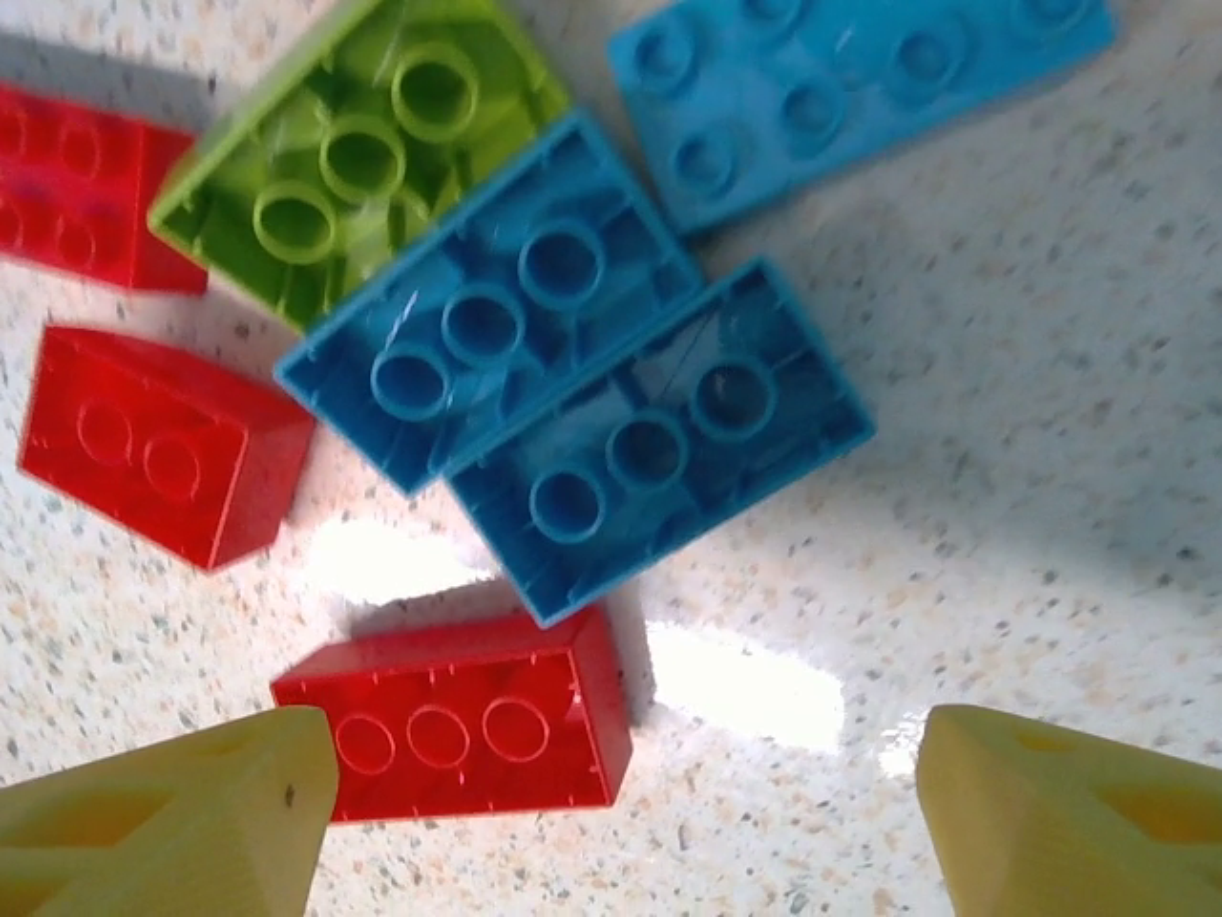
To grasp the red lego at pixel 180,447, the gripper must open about 4 cm.
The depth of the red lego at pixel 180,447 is 14 cm.
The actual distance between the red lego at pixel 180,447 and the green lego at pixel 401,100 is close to 8 cm.
